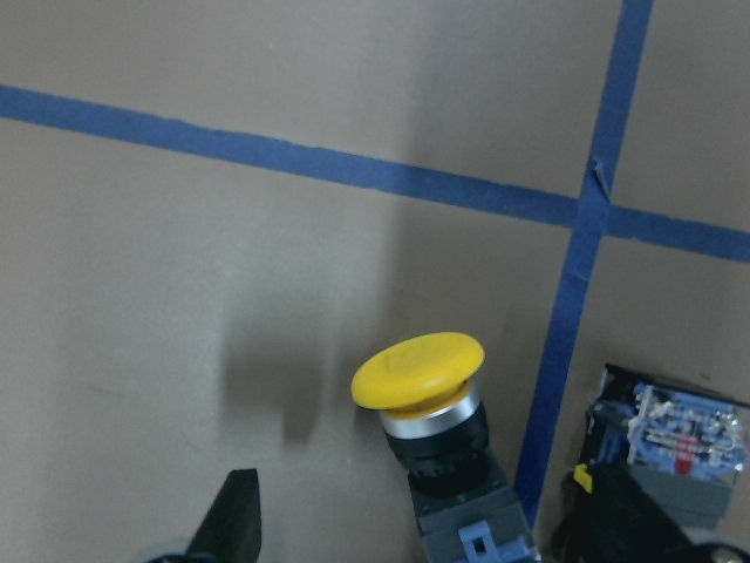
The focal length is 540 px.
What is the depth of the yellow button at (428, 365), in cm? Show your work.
Actual span: about 3.8 cm
Edge pixels: (351, 393), (480, 347)
Span in pixels = sqrt((480 - 351)^2 + (393 - 347)^2) = 137 px
Distance = focal length * actual span / span in pixels = 540 * 3.8 / 137 = 15.0 cm
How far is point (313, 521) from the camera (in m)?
0.18
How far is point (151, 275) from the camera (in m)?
0.17
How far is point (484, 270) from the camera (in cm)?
17.8
